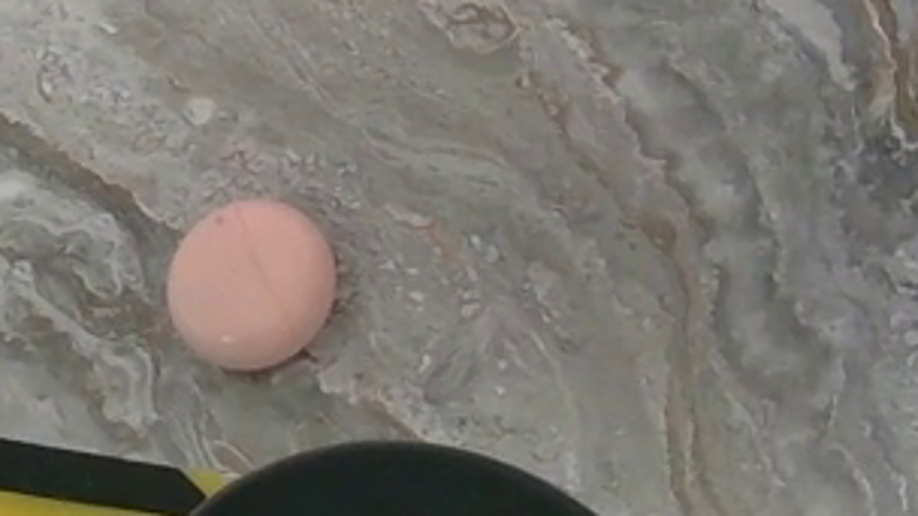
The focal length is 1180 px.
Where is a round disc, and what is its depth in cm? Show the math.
Location: (255, 285)
Opposite edges: (252, 200), (252, 372)
Size in pixels = 372 - 200 = 172 px
Real size ≈ 4.9 cm
Distance from the camera = focal length · real size / size in pixels = 1180 · 4.9 / 172 = 33.6 cm
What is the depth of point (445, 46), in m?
0.365
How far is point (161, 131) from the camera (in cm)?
38.6
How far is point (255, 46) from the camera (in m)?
0.389
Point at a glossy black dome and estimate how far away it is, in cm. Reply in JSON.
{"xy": [372, 499], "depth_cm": 10.0}
